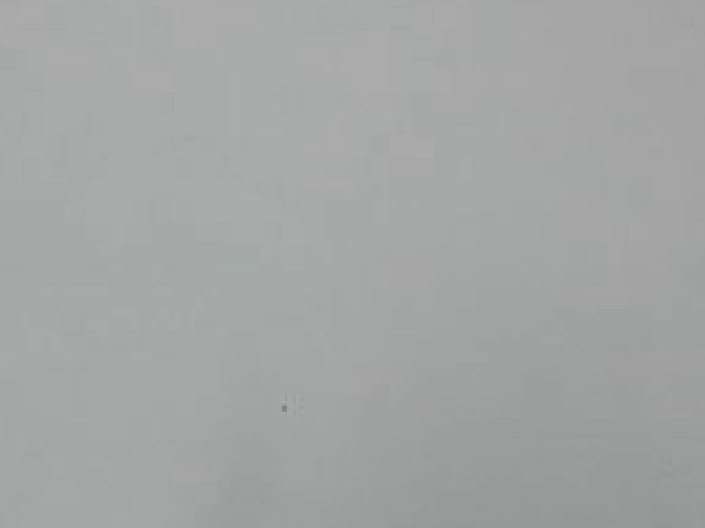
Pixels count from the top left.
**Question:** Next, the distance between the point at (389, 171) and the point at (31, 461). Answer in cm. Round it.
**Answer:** 17 cm

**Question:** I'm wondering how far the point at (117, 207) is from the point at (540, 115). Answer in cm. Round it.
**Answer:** 17 cm

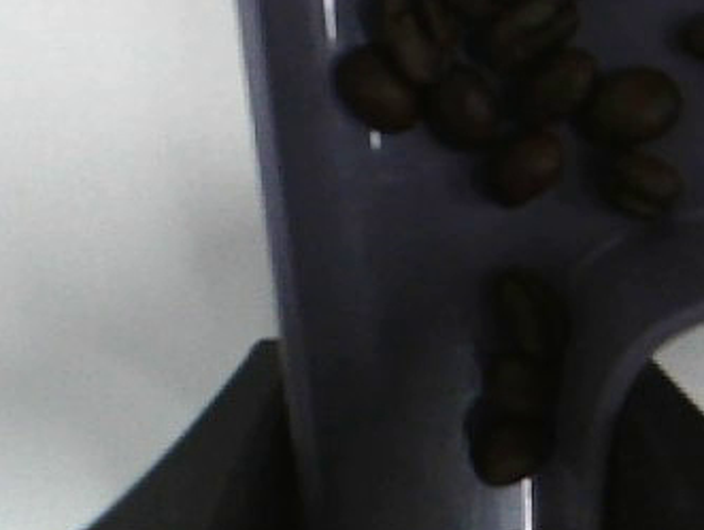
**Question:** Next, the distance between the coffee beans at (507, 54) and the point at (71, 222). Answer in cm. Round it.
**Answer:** 6 cm

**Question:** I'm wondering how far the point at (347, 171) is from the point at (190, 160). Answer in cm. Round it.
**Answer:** 2 cm

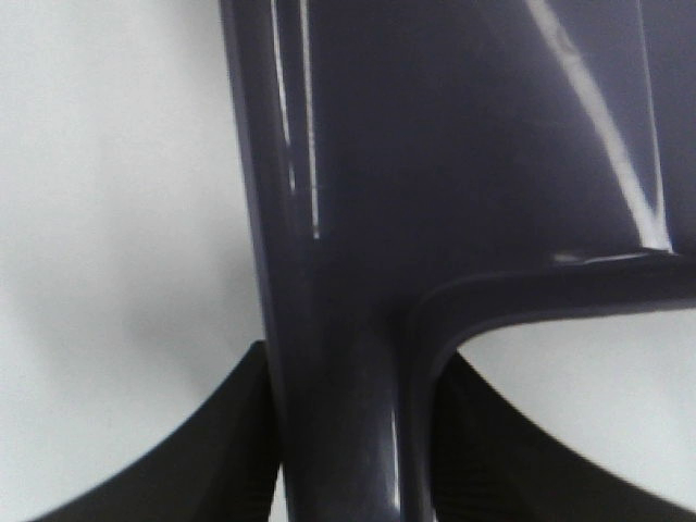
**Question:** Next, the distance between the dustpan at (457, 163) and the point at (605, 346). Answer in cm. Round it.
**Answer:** 7 cm

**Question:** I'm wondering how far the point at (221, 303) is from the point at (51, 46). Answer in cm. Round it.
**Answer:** 8 cm

